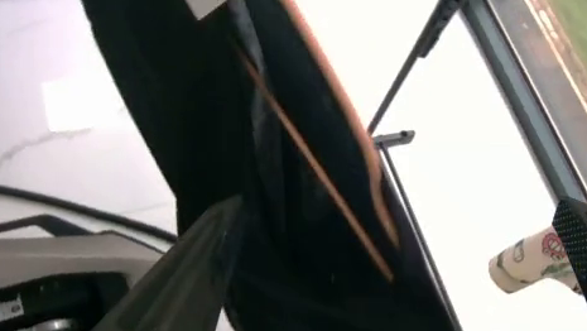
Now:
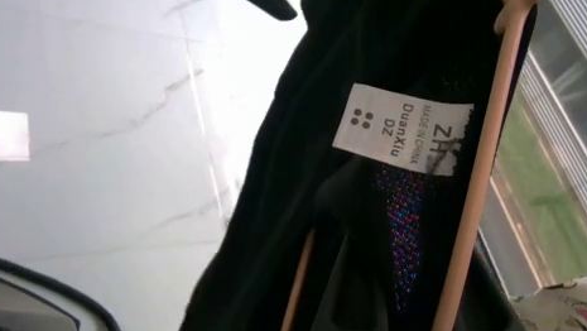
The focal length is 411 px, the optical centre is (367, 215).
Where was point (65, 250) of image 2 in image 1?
[158, 201]
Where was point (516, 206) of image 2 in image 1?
out of view
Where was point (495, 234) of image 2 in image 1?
[576, 139]
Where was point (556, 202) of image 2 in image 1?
out of view
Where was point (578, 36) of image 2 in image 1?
out of view
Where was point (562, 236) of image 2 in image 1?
out of view
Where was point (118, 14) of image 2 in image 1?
out of view
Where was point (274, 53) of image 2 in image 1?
out of view
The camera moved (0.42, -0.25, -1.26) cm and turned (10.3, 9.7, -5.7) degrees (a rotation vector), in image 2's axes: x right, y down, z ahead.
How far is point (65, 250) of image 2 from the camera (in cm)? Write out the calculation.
Match in image 1: (158, 201)
Lens distortion: too large to triangulate
Depth ≈ 93.9 cm
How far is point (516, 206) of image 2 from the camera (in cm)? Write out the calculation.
Match in image 1: out of view, so can't triangulate
Depth ≈ 147.3 cm
